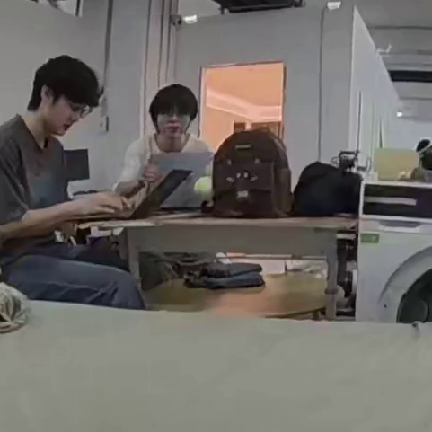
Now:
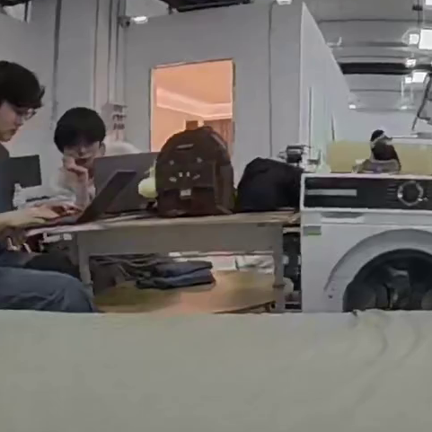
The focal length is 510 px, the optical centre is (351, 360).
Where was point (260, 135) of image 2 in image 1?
[309, 139]
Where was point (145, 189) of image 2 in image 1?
[200, 187]
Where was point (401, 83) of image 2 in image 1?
out of view
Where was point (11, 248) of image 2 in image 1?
[59, 240]
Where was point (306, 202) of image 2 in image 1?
[365, 209]
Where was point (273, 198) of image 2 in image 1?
[330, 203]
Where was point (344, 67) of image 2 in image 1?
[393, 75]
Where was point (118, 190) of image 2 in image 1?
[172, 188]
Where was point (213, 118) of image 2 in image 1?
[263, 120]
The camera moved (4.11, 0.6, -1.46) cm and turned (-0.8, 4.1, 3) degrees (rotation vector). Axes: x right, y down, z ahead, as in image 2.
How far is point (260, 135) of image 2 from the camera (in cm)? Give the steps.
In image 1: (309, 139)
Lens distortion: too large to triangulate
Estimated depth ≈ 575.1 cm
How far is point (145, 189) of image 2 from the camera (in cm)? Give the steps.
In image 1: (200, 187)
Lens distortion: too large to triangulate
Estimated depth ≈ 138.0 cm
